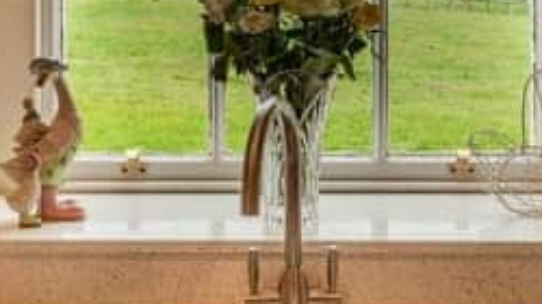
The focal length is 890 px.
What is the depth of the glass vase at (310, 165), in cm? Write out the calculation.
Opposite edges: (331, 79), (312, 233)
Real size ≈ 24.0 cm
Apparent size = √((331 - 312)² + (233 - 79)²) = 155 px
Depth = focal length · real size / apparent size = 890 · 24.0 / 155 = 137.8 cm
